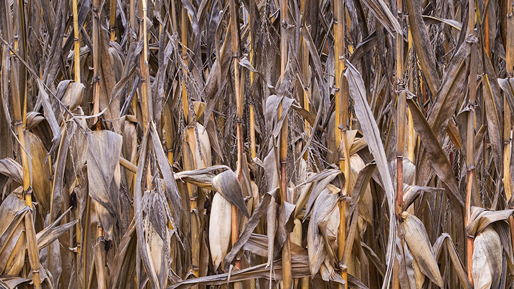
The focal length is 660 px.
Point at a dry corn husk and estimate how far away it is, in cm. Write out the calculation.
Location: (104, 175)
Edges: (103, 130), (105, 238)
Size in the image = √((105 - 103)² + (238 - 130)²) = 108 px
Real size ≈ 26.2 cm
Depth = focal length × real size / size in the image = 660 × 26.2 / 108 = 160.1 cm
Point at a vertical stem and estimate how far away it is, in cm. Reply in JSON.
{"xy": [467, 221], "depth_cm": 160.0}
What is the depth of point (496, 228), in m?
1.604
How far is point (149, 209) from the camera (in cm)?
160.9
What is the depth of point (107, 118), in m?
1.608
